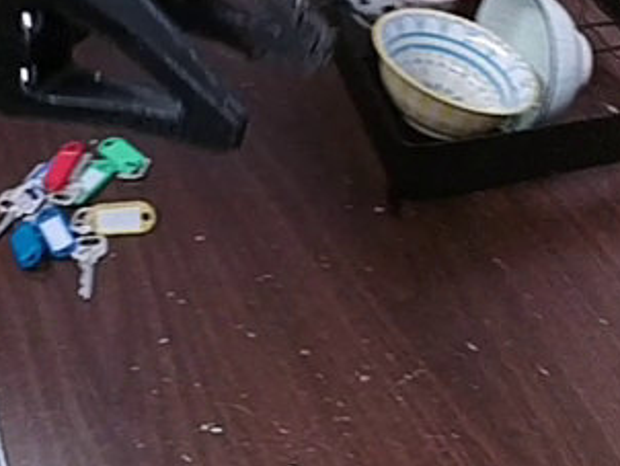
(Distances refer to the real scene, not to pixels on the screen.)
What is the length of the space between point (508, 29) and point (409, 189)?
0.175m

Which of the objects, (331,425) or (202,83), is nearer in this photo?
(202,83)

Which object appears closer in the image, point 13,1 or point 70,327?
point 13,1

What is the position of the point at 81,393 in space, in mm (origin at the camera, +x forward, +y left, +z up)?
(400, 138, -98)

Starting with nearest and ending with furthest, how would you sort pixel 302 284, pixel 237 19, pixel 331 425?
pixel 237 19 < pixel 331 425 < pixel 302 284

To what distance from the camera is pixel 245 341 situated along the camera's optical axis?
0.423 metres

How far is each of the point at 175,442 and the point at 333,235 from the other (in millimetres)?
177

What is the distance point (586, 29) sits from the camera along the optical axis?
59.2 cm

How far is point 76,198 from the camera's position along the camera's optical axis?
0.495m

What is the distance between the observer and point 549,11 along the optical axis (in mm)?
445

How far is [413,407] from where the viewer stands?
39.3 cm

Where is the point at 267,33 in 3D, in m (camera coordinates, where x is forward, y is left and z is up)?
(0.216, 0.013, 0.063)

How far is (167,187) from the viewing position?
50.6 centimetres

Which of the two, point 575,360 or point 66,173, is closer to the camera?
point 575,360

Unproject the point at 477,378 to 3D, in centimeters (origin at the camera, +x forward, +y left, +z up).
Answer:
(40.3, -10.1, -8.6)

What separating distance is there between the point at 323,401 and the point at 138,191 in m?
0.214

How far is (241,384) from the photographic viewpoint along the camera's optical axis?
40.4 centimetres

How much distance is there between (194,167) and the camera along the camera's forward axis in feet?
1.702

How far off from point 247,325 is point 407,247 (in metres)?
0.120

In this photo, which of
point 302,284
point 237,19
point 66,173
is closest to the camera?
point 237,19

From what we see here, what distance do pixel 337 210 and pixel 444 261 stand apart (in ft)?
0.274

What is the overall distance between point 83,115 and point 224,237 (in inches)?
11.12

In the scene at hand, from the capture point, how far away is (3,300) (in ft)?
1.458
